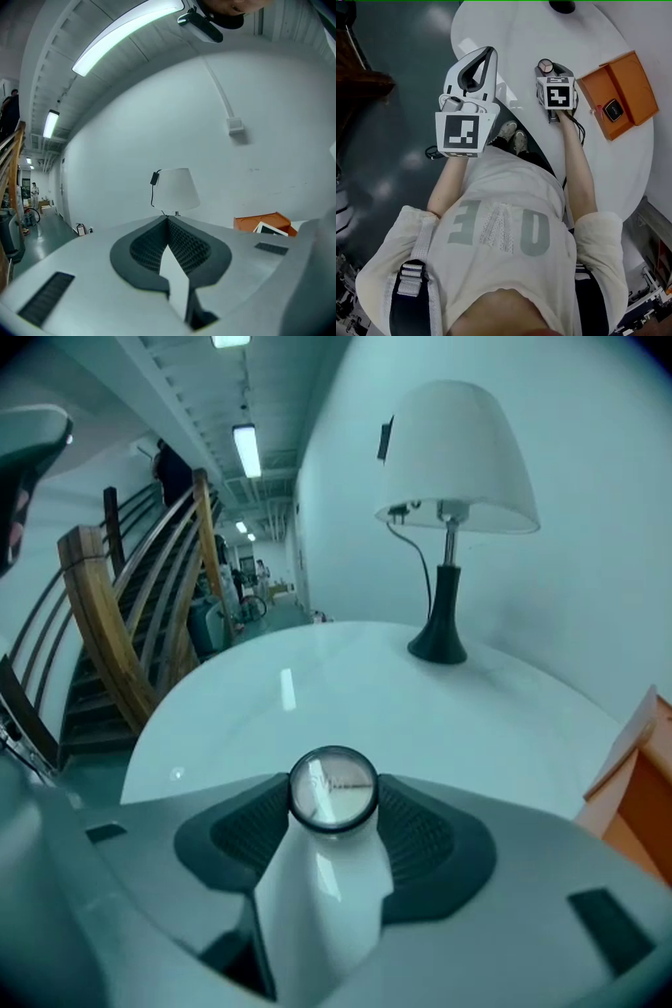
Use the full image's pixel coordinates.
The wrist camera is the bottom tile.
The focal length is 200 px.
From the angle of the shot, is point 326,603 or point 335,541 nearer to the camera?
point 335,541

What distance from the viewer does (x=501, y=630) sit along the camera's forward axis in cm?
31.7

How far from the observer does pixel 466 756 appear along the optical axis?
5.64 inches

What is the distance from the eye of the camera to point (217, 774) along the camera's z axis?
0.142 metres

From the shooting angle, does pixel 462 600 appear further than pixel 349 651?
Yes

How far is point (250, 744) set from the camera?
172mm

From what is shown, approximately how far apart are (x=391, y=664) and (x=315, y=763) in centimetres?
21.9

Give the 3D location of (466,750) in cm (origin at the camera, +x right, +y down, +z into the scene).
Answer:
(11.4, 6.8, 14.9)

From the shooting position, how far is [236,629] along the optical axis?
3025 millimetres

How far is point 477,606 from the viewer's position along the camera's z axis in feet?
1.198

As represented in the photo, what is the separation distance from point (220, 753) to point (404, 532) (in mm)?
717

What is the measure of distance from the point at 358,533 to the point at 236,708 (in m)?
1.013

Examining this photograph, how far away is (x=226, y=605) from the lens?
2.563 meters

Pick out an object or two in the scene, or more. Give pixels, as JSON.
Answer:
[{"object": "round compact", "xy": [332, 791]}]

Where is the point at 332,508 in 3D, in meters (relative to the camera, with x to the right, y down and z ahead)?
(-0.018, -1.111, 1.135)

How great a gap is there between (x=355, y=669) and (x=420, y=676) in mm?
90

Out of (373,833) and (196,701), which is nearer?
(373,833)

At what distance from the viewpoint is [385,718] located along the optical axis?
19.2 cm
